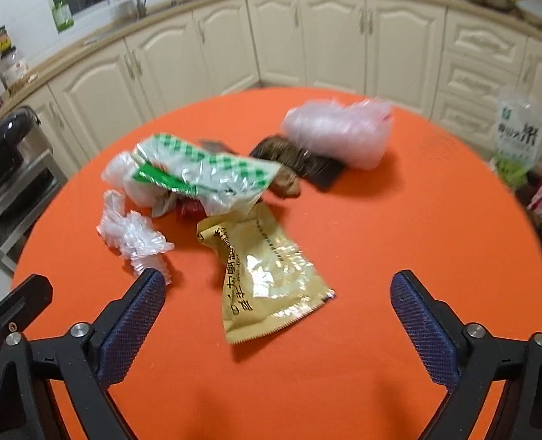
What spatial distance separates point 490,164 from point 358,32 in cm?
96.8

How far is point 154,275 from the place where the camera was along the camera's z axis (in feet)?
0.333

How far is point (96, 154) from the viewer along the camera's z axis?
108.0cm

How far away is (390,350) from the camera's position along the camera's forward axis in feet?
0.471

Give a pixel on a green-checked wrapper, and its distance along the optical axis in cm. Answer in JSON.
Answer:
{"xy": [208, 171], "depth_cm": 20.8}

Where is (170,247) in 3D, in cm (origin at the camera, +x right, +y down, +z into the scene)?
(-7.3, 2.1, 19.0)

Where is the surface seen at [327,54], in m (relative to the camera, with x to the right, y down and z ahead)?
(0.313, -0.906, 1.284)

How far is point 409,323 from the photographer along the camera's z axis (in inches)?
3.55

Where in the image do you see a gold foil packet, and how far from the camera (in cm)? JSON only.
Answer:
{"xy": [266, 278], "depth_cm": 18.3}

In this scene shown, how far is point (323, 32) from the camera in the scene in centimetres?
119.1

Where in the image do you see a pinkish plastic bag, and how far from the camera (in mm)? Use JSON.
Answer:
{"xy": [342, 131], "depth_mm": 213}

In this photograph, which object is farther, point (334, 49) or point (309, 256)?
point (334, 49)

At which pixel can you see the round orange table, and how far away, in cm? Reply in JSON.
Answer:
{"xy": [413, 220], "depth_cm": 20.0}

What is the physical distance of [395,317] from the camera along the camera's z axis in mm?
156

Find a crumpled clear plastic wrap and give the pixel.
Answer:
(133, 238)

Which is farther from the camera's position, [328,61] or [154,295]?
[328,61]

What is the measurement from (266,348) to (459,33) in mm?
1340

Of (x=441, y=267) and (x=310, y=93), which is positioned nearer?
(x=441, y=267)

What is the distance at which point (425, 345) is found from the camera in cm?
7.6

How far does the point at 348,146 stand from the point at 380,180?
0.149ft

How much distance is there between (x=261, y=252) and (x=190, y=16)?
147.2 centimetres

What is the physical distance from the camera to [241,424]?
0.128m
